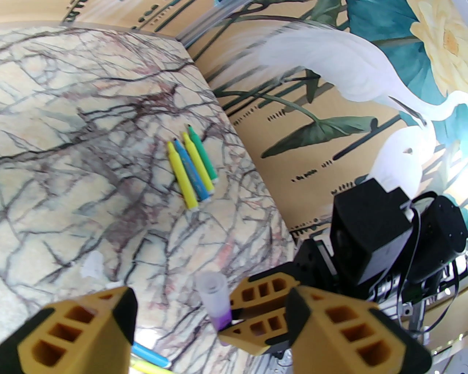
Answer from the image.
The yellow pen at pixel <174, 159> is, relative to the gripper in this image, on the left.
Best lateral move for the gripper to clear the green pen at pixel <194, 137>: right.
